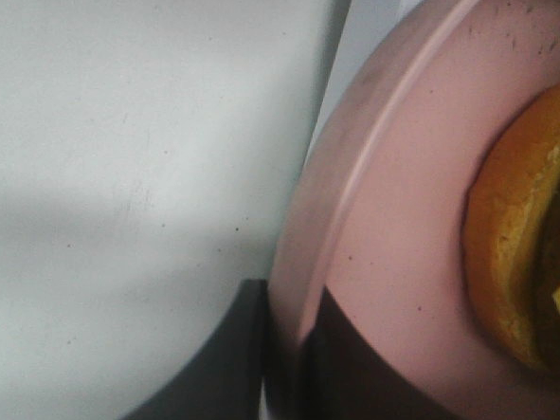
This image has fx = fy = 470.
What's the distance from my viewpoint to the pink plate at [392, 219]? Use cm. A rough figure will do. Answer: about 14 centimetres
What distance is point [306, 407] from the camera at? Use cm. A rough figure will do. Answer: about 9 centimetres
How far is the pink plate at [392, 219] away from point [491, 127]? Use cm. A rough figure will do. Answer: about 4 centimetres
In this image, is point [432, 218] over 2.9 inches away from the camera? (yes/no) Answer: yes
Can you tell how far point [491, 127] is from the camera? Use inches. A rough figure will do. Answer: about 6 inches
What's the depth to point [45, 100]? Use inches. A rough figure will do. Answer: about 6 inches
